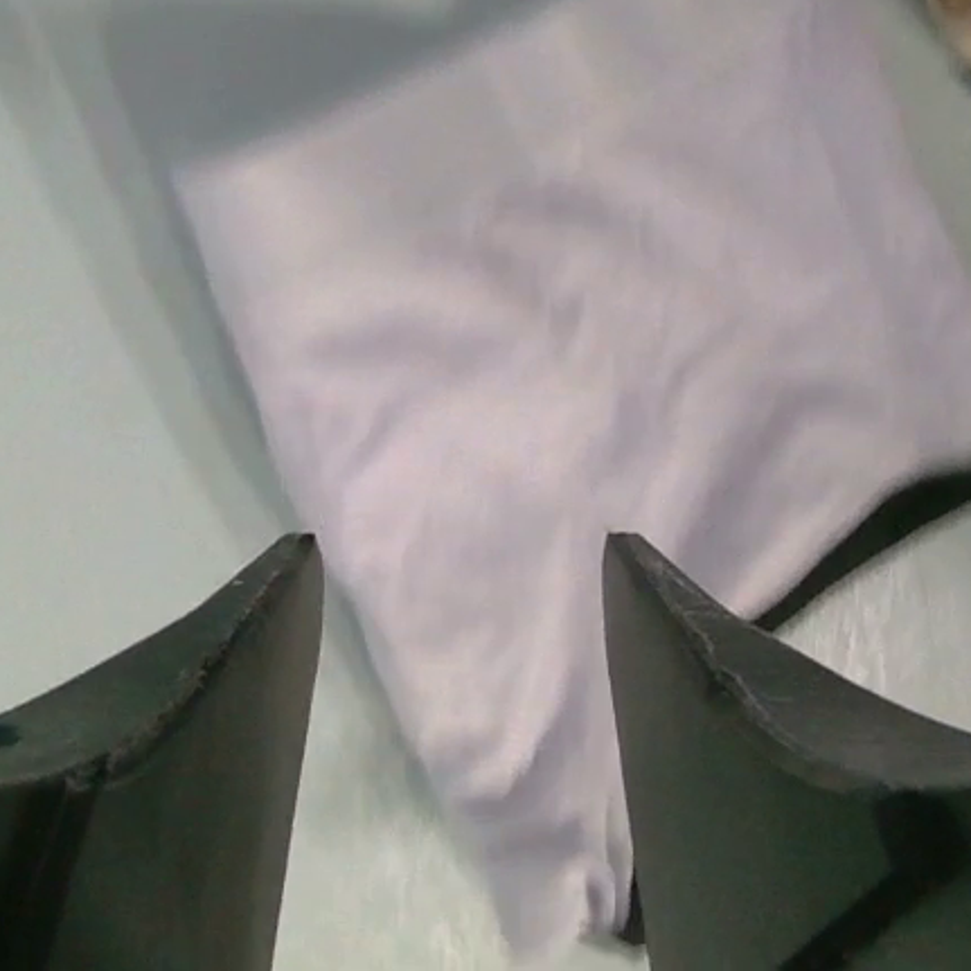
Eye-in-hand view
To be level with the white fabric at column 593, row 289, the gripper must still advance 4 in.
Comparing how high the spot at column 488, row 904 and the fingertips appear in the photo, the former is lower.
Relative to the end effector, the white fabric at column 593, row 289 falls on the right.
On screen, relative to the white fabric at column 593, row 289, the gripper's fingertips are lower.
